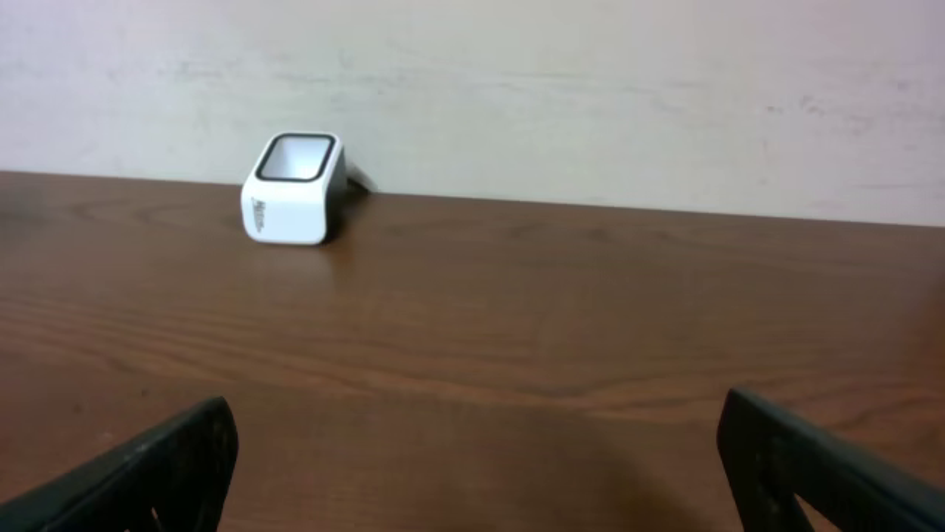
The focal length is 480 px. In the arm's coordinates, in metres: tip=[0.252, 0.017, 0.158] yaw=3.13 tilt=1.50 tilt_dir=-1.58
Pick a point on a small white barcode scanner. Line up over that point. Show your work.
Small white barcode scanner: at (297, 183)
Spot straight below the gripper: below the picture
Error right in the picture ≈ -0.174 m
Error up in the picture ≈ 0.389 m
Picture right, in the arm's axes = (cos(yaw), sin(yaw)) = (cos(3.13), sin(3.13)) = (-1.000, 0.012)
Picture up, in the arm's axes = (-sin(yaw), cos(yaw)) = (-0.012, -1.000)
Move = error right × picture right + error up × picture up = -0.174 × (-1.000, 0.012) + 0.389 × (-0.012, -1.000) = (0.169, -0.391) m
Target = tip + move = (0.252, 0.017) + (0.169, -0.391) = (0.421, -0.374) m
Distance to move = √(0.169² + (-0.391)²) = 0.426 m
Lined up to begin with (within 0.02 m)? 0.426 ≥ 0.02, so no
